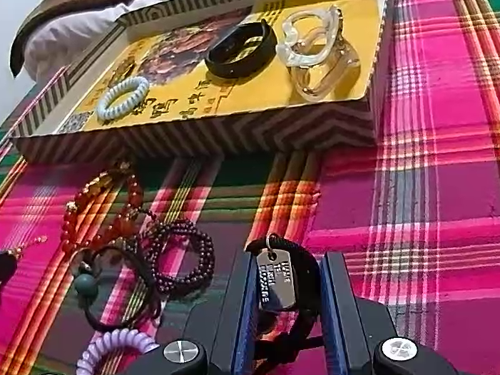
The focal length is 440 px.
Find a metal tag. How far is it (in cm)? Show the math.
Location: (273, 264)
Edge pixels: (272, 250), (280, 311)
Span in the image = √((280 - 272)² + (311 - 250)²) = 62 px
Real span ≈ 1.7 cm
Depth = focal length · real span / span in the image = 440 · 1.7 / 62 = 12.1 cm
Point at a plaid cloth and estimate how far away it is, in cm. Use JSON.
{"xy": [495, 217], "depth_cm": 18.7}
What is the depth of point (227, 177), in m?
0.267
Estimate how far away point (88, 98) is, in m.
0.423
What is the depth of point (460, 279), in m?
0.171
